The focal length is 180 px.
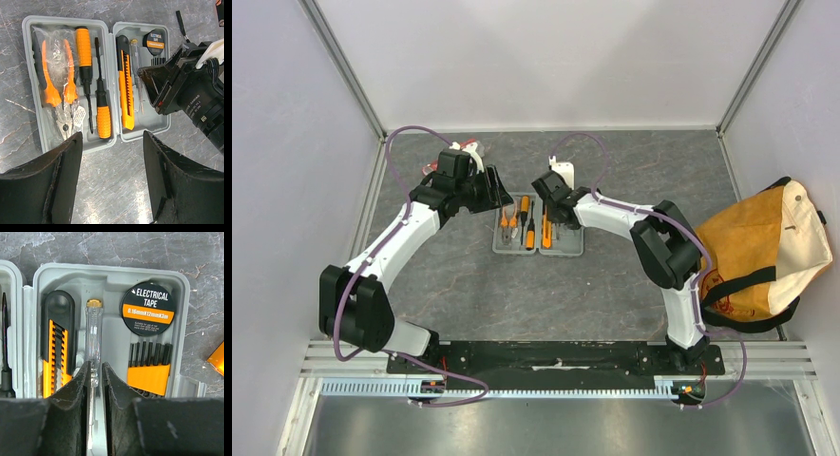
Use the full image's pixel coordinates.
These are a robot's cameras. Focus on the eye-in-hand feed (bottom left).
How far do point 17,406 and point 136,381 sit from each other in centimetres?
13.6

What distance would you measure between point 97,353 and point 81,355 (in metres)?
0.016

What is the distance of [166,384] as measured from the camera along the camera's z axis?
0.532ft

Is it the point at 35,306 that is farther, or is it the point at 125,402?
the point at 35,306

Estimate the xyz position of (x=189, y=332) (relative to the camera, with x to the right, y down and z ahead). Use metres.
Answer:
(0.072, -0.010, 0.176)

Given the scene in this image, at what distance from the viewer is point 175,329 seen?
0.508 feet

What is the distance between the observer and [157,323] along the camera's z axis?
153mm

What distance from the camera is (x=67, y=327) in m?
0.144

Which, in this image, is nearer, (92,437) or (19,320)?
(19,320)

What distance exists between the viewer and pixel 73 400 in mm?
75

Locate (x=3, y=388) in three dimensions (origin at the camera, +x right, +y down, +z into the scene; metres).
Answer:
(-0.094, 0.038, 0.152)

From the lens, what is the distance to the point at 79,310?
0.156m

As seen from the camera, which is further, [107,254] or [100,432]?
[100,432]

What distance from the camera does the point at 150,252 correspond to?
0.161 meters

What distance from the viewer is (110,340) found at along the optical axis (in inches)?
6.02

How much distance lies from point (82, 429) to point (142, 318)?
100 mm

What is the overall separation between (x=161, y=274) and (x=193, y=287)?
0.143 ft
